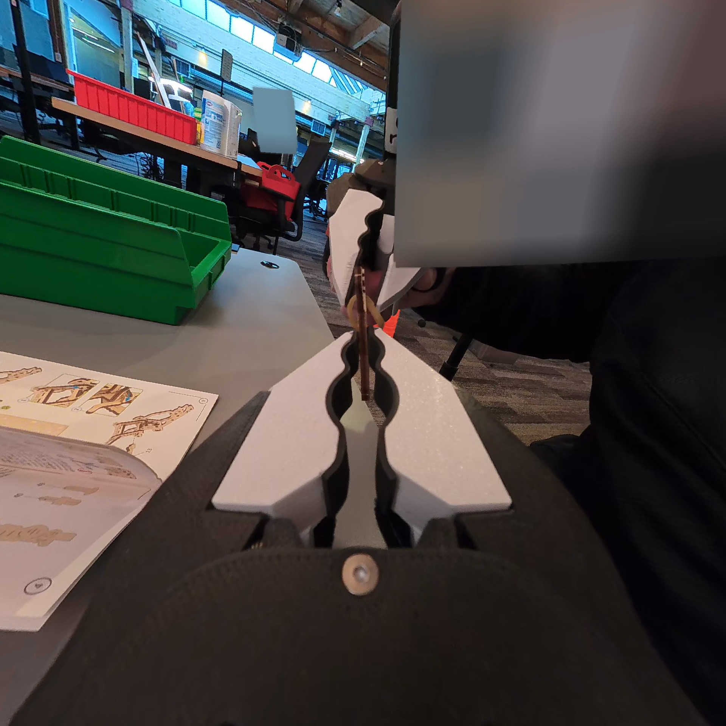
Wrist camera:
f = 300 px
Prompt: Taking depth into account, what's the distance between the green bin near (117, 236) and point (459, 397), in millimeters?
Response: 315 mm.

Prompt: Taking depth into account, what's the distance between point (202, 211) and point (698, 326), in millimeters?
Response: 542 mm.

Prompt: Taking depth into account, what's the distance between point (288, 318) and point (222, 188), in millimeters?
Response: 2158 mm.

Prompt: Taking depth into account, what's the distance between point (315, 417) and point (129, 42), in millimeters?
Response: 8138 mm.

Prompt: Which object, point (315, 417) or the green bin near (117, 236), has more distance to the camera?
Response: The green bin near (117, 236).

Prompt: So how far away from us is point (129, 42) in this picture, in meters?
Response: 4.991 m.

